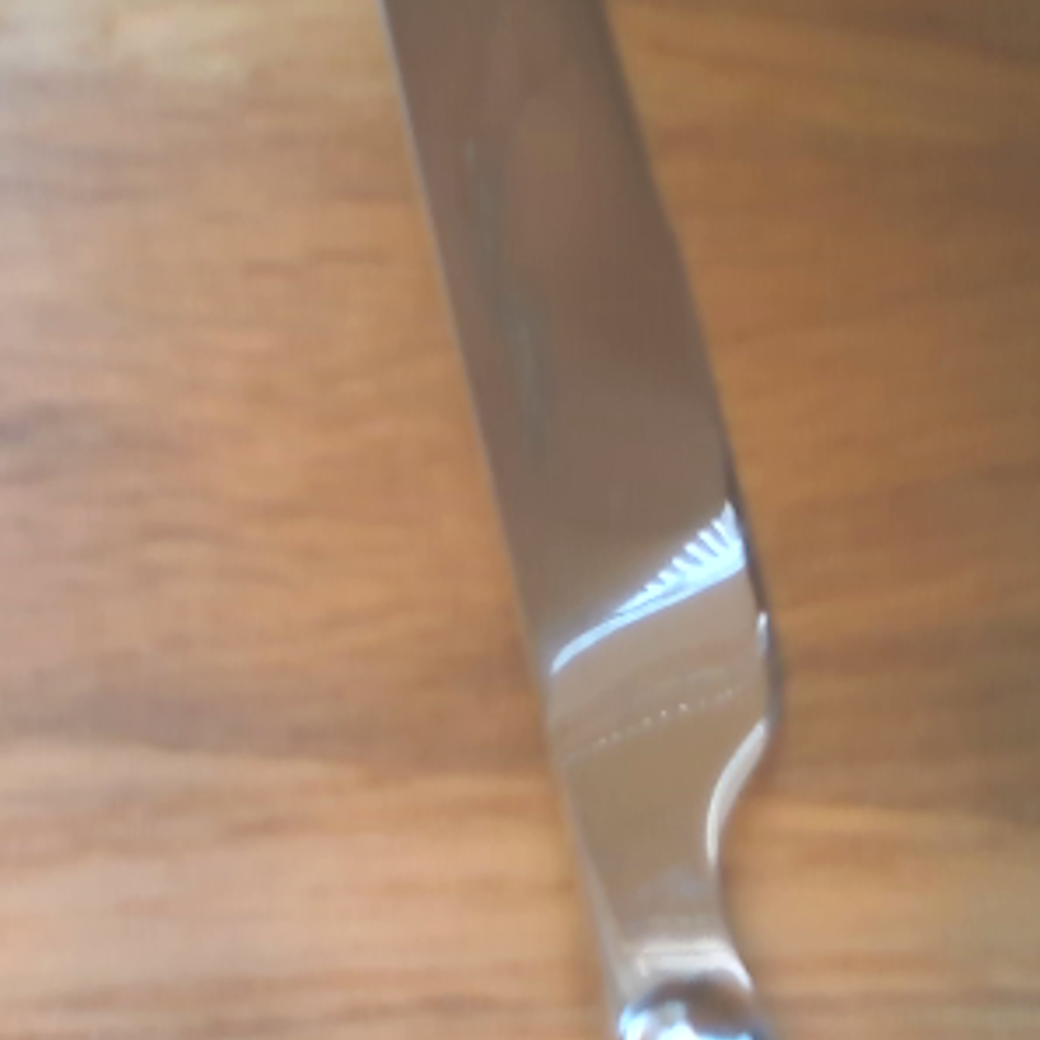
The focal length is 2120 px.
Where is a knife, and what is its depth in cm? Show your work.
Location: (565, 274)
Edges: (531, 652), (764, 604)
Size in the image = sqrt((764 - 531)**2 + (652 - 604)**2) = 238 px
Physical size ~ 1.7 cm
Depth = focal length * physical size / size in the image = 2120 * 1.7 / 238 = 15.1 cm
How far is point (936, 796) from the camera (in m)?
0.151
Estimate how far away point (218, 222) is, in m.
0.154
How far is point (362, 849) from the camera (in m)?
0.150
